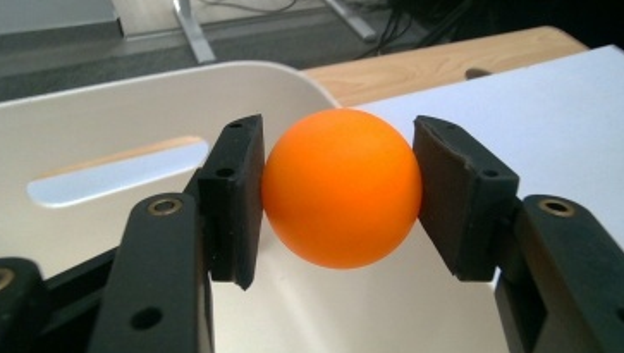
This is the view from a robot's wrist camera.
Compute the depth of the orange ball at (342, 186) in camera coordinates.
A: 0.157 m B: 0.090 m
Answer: B
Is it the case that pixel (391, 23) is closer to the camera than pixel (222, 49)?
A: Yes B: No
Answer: B
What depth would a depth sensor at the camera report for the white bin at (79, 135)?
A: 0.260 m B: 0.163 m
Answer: B
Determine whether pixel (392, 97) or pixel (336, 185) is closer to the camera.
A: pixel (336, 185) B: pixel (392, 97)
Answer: A
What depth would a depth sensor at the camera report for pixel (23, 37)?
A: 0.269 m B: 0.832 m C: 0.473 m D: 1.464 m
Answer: D
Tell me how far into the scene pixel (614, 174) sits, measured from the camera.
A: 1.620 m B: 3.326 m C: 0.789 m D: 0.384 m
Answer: D
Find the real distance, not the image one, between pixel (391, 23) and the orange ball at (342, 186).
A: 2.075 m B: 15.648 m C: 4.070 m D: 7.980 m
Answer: A
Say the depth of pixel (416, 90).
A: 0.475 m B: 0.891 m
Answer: A
